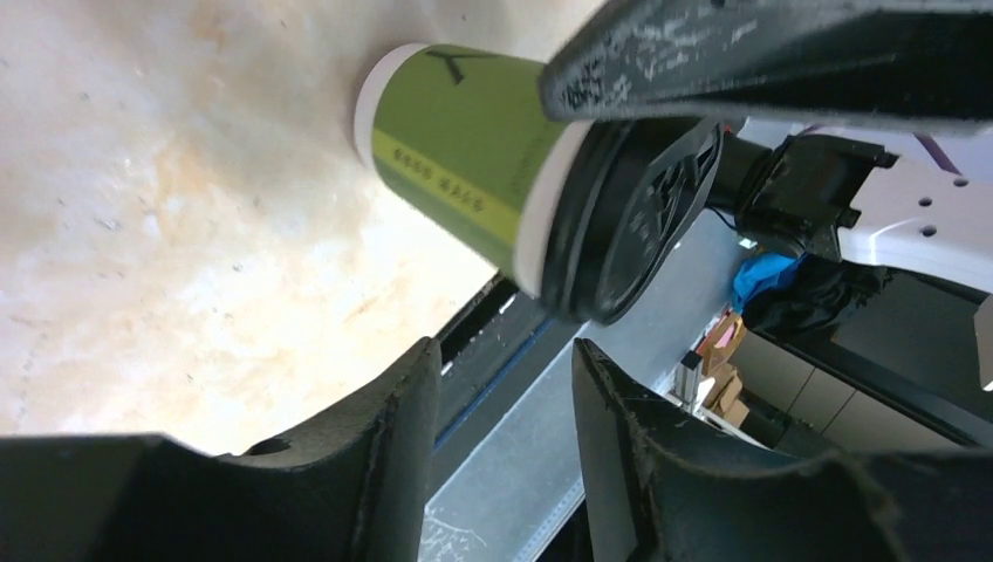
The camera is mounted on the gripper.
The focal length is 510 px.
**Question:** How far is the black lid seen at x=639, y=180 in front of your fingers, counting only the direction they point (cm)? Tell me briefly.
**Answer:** Looks like 2.5 centimeters.

